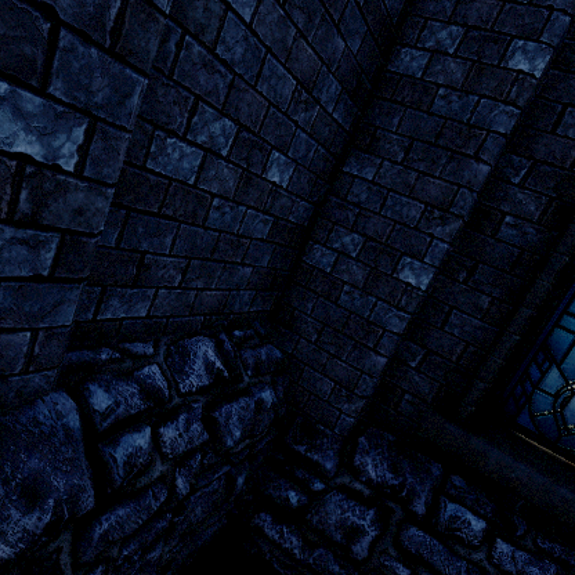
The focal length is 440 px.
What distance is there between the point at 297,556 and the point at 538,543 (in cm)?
171

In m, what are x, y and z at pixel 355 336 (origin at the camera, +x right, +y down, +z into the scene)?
(0.53, 0.40, 3.46)

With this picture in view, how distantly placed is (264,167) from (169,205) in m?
0.81

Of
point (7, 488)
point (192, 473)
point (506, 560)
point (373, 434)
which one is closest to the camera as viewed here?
point (7, 488)

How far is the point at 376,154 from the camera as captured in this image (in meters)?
3.44

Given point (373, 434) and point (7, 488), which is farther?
point (373, 434)

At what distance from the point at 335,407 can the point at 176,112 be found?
2441mm

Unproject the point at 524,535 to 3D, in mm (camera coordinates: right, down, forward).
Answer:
(1696, 1791, 3103)

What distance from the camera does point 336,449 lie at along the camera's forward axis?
3462mm

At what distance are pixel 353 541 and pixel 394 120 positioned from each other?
310cm

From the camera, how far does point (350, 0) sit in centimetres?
288

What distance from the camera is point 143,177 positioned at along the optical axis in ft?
6.72

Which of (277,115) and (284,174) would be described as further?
(284,174)

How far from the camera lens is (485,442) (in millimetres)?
3186

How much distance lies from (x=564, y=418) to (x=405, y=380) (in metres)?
1.17

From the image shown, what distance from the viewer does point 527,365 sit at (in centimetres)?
348

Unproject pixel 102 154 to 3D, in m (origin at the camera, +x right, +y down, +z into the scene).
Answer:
(-0.61, -0.43, 1.48)

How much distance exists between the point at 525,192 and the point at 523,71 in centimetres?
76

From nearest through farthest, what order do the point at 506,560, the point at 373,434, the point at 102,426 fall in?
1. the point at 102,426
2. the point at 506,560
3. the point at 373,434

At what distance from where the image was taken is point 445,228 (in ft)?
10.6

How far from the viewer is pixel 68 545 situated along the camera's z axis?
1.64 meters

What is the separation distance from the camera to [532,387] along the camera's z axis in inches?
136

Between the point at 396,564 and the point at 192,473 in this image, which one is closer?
the point at 192,473
